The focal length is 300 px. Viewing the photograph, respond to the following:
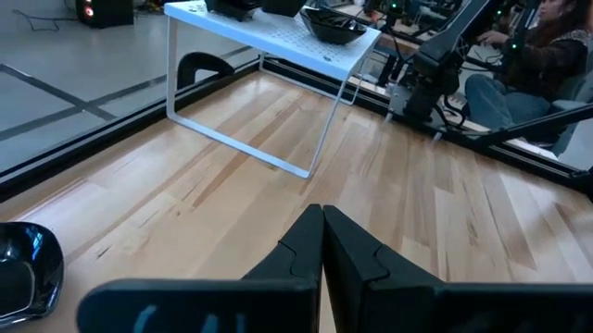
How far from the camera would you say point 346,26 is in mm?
383

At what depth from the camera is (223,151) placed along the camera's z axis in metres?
0.408

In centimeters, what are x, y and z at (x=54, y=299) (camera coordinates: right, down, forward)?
(-16.2, 8.7, 19.7)

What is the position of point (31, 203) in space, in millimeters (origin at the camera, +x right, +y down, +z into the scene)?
(-244, 32, 273)

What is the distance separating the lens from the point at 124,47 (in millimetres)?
2596

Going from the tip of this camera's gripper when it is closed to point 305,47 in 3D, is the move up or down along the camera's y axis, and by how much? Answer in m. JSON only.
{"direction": "up", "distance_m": 0.159}

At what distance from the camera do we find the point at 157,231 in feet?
0.930

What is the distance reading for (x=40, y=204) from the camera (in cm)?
27.4

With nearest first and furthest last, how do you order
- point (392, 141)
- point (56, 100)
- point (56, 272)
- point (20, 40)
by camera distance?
point (56, 272) → point (392, 141) → point (56, 100) → point (20, 40)

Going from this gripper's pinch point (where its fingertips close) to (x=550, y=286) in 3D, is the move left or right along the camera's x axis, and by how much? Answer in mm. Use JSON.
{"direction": "right", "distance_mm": 20}

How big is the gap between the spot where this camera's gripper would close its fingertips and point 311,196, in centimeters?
27.1

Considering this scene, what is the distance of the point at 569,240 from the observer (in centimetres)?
44.4

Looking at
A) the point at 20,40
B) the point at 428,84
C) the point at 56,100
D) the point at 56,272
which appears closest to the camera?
the point at 56,272

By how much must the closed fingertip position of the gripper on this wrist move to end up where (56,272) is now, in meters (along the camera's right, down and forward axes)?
(-0.182, 0.054, 0.101)

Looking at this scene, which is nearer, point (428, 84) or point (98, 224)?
point (98, 224)

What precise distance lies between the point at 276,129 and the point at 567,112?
0.532 metres

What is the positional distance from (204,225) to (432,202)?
320 millimetres

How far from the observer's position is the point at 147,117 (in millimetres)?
405

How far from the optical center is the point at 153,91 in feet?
6.953

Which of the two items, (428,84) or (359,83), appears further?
(359,83)

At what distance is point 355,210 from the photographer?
0.380 m

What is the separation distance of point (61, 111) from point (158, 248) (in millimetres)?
1930

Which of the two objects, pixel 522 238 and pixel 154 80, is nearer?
pixel 522 238

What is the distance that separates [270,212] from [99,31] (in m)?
3.276

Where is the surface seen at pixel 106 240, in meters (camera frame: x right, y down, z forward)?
(-0.170, 0.063, 0.264)

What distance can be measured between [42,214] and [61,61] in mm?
2538

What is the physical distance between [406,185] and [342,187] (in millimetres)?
112
